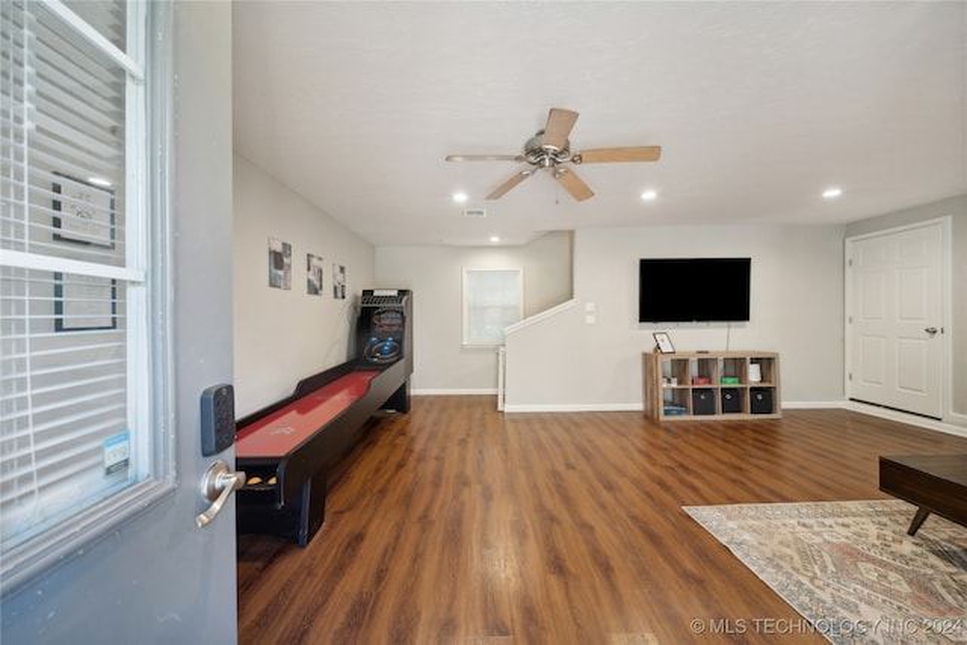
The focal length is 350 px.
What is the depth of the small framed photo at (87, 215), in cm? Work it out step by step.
Opposite edges: (54, 172), (113, 248)
True size ≈ 15.9 cm
Size in pixels = √((113 − 54)² + (248 − 172)²) = 96 px
Depth = focal length × true size / size in pixels = 350 × 15.9 / 96 = 58.0 cm
